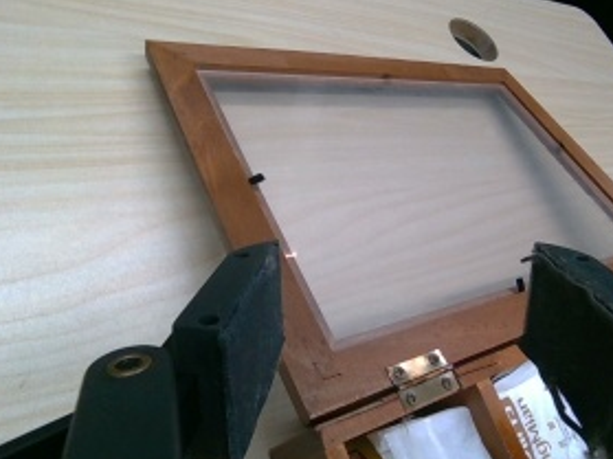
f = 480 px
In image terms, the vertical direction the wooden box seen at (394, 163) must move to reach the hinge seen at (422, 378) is down.
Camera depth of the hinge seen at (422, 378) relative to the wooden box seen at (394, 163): closer.
